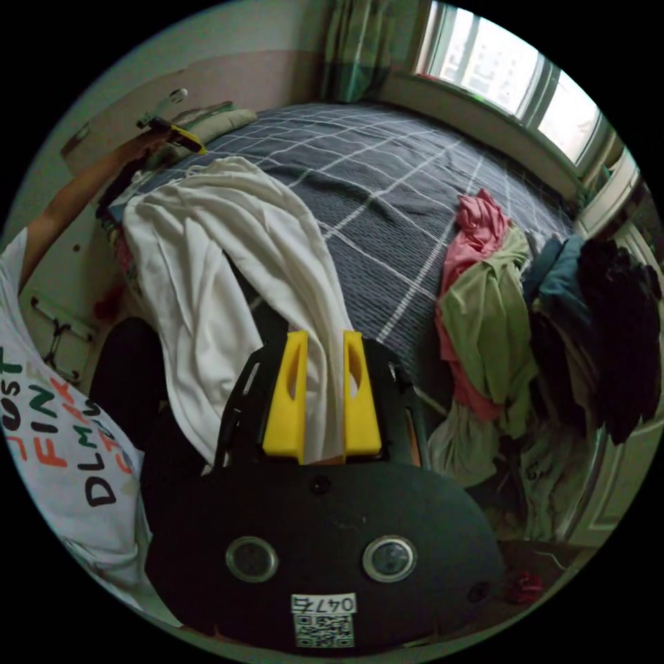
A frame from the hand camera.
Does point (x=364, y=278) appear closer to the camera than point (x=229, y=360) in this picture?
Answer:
no
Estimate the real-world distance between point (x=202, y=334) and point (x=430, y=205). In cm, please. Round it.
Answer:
54 centimetres
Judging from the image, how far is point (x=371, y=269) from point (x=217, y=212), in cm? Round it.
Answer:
31 centimetres
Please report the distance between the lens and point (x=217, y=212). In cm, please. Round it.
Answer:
29 centimetres
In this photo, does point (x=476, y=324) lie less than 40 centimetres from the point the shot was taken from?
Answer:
yes
